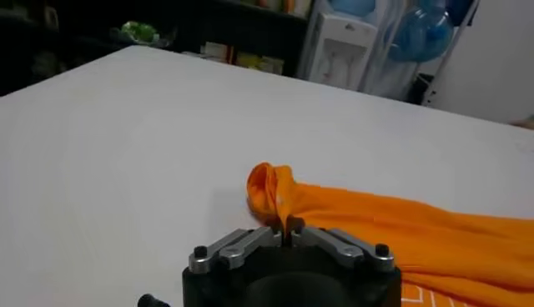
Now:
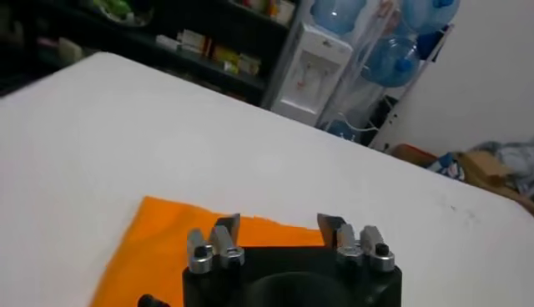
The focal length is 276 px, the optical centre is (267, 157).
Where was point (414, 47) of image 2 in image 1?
[445, 13]
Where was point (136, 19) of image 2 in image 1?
[162, 40]
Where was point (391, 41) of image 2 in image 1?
[418, 12]
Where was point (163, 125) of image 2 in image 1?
[200, 94]
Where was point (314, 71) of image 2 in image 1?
[339, 59]
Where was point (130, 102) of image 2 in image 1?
[165, 78]
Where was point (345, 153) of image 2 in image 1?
[392, 110]
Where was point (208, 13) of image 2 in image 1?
[226, 23]
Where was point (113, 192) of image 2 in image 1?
[158, 145]
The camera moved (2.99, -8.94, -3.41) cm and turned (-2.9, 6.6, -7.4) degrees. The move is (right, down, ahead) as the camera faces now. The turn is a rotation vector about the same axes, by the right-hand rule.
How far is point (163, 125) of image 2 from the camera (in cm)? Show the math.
Same point in image 1: (200, 94)
Lens distortion: small
With the camera's turn undone = (200, 94) rotated by (2.9, -6.6, 7.4) degrees = (174, 66)
Parallax in y = 66 − 125 = -59 px
Pixels from centre = 66 − 157 = -91 px
Depth = (focal length × move down − pixels from centre × move ahead) / parallax = (276 × (-8.94) − (-91) × (-3.41)) / (-59) = (-2467.44 − 310.31) / (-59) = -2777.75 / (-59) = 47.1 cm
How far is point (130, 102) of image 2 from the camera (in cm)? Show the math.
Same point in image 1: (165, 78)
Lens distortion: small
With the camera's turn undone = (165, 78) rotated by (2.9, -6.6, 7.4) degrees = (138, 43)
Parallax in y = 43 − 102 = -59 px
Pixels from centre = 43 − 157 = -114 px
Depth = (focal length × move down − pixels from centre × move ahead) / parallax = (276 × (-8.94) − (-114) × (-3.41)) / (-59) = (-2467.44 − 388.74) / (-59) = -2856.18 / (-59) = 48.4 cm
